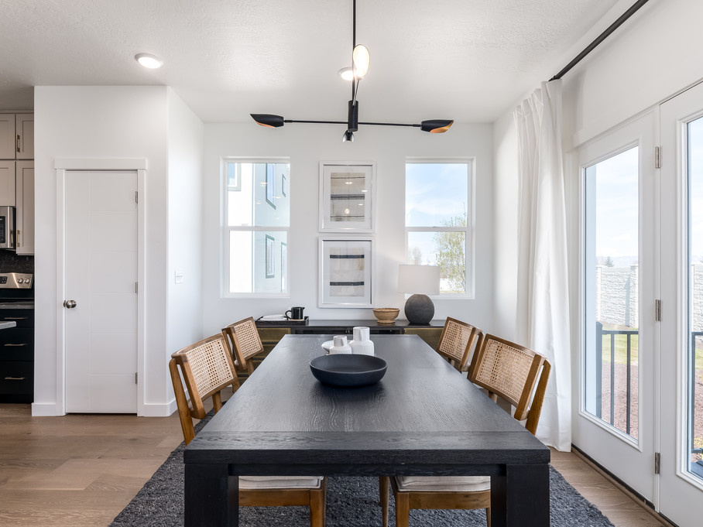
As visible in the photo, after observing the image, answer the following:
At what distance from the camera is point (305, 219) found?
421 cm

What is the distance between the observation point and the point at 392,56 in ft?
9.28

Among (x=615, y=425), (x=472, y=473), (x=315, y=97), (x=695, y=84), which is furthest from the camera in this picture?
(x=315, y=97)

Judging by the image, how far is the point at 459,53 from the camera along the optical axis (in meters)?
2.79

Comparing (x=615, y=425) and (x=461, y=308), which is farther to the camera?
(x=461, y=308)

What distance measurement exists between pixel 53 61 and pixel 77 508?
9.71ft

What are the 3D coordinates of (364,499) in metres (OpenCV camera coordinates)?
(0.07, 1.23, 2.11)

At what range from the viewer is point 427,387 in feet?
5.08

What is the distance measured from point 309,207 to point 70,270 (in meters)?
2.17

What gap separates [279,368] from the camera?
5.98ft

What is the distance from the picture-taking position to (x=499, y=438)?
1.07 metres

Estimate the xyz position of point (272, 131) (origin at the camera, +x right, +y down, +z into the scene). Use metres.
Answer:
(-0.83, -1.38, 4.22)

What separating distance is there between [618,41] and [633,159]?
71 centimetres

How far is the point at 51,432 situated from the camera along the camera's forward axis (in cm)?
302

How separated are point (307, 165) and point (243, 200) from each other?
0.78 metres

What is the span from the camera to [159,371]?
3.34 metres

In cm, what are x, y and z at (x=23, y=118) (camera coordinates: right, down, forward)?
(-310, -138, 384)

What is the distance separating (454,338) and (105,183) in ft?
9.96

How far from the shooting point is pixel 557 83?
287 centimetres

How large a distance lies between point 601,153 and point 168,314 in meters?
3.38

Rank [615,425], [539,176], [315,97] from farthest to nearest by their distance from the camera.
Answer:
1. [315,97]
2. [539,176]
3. [615,425]

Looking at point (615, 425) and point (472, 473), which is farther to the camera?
point (615, 425)
